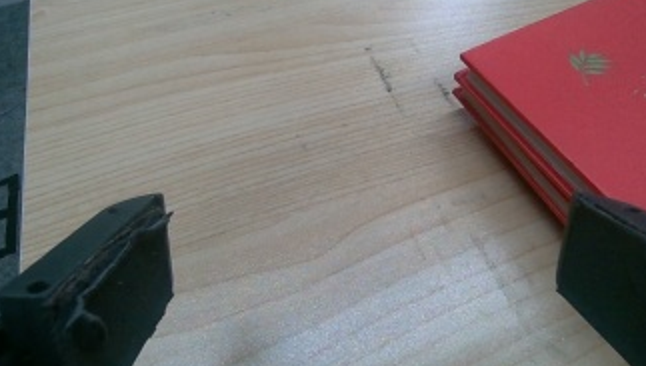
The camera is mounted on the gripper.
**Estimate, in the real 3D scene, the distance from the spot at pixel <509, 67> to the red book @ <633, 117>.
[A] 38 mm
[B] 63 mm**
[A] 38 mm

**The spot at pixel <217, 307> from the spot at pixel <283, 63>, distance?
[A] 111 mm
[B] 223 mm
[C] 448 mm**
[A] 111 mm

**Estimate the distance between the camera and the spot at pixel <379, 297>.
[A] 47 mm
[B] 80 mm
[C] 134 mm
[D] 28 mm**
[C] 134 mm

